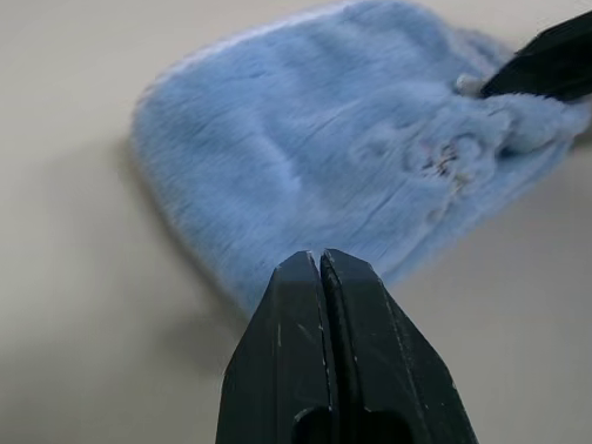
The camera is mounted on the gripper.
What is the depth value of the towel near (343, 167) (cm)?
15.6 centimetres
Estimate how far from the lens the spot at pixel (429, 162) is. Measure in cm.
15.2 centimetres
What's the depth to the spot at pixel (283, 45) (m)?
0.188 metres
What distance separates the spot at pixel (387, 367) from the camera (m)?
0.063 metres
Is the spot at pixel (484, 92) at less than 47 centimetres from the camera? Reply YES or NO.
YES
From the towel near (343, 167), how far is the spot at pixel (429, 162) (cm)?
2.7 centimetres
